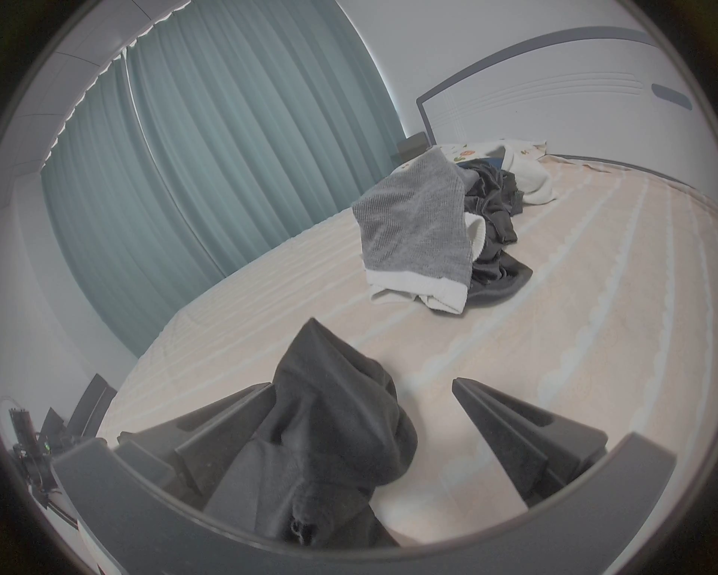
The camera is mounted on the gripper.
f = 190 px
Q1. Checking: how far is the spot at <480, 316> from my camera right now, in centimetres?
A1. It's about 16.6 centimetres away.

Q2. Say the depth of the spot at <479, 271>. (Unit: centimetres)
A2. It's roughly 17.8 centimetres from the lens.

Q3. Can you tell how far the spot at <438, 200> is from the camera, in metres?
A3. Close to 0.198 metres.

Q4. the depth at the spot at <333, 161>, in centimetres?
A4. It's about 119.6 centimetres away.

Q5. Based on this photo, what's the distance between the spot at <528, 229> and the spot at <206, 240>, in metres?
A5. Around 1.671 metres, point to point.

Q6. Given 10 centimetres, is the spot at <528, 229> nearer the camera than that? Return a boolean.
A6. False

